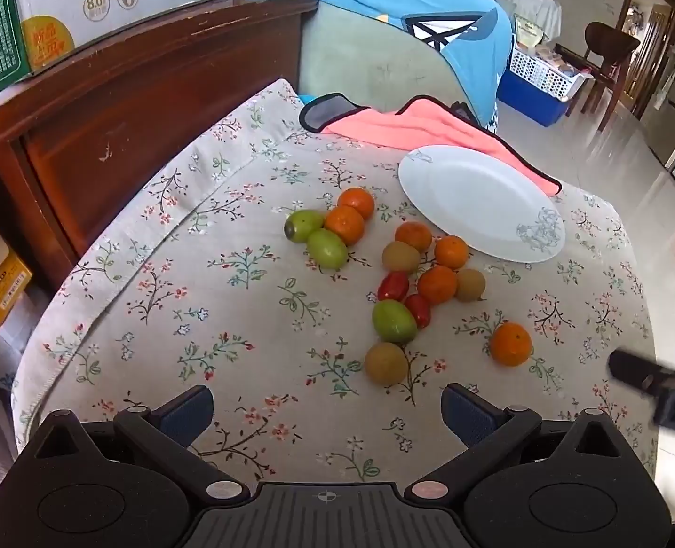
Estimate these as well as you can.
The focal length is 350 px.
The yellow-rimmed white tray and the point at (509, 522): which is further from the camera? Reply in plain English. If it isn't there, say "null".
null
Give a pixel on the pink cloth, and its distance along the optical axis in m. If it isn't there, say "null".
(422, 124), 0.428 m
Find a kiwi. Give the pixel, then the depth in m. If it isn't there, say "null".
(386, 363), 0.217 m
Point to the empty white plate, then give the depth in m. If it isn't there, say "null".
(478, 202), 0.372 m
